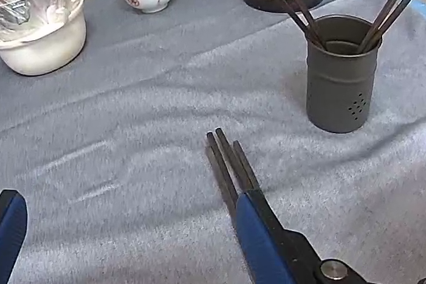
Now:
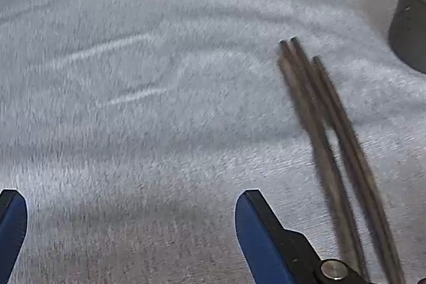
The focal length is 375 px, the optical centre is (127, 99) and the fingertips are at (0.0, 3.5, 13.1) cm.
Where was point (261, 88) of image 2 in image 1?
[192, 174]
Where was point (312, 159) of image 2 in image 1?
[230, 224]
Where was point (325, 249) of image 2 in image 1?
out of view
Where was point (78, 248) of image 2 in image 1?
out of view
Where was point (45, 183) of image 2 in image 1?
[34, 262]
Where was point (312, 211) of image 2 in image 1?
[231, 263]
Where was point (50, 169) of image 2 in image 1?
[36, 252]
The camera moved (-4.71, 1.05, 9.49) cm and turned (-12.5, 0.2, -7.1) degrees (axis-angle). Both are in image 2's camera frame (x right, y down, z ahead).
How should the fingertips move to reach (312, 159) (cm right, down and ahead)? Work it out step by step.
Match in image 1: (230, 224)
Lens distortion: too large to triangulate
Depth: about 23.4 cm
Right of the camera: about 12.8 cm
Down from the camera: about 4.1 cm
Offset = (right, down, depth) - fingertips = (12.8, 4.1, 23.4) - (0.0, 3.5, 13.1) = (12.8, 0.6, 10.3) cm
Between the fingers? no
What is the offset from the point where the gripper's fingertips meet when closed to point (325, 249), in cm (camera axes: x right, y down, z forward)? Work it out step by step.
Match in image 1: out of view, so can't triangulate
Depth: about 19.1 cm
Right of the camera: about 12.0 cm
Down from the camera: about 9.1 cm
Offset = (right, down, depth) - fingertips = (12.0, 9.1, 19.1) - (0.0, 3.5, 13.1) = (12.0, 5.6, 6.0) cm
Between the fingers? no
